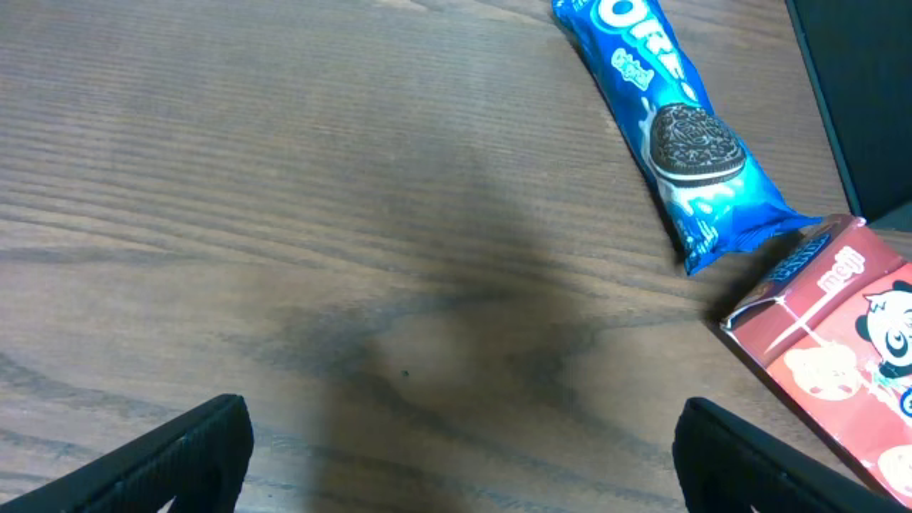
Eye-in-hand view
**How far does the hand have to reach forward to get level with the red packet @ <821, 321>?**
3 inches.

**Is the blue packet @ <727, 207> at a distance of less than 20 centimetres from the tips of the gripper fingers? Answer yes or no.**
Yes.

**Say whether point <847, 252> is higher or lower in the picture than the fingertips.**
Point <847, 252> is higher in the picture.

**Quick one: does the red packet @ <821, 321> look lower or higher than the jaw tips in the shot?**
In the shot, the red packet @ <821, 321> appears higher than the jaw tips.

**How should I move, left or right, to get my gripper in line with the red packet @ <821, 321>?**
Right.

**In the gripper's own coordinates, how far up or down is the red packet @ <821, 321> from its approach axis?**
1 inch down.

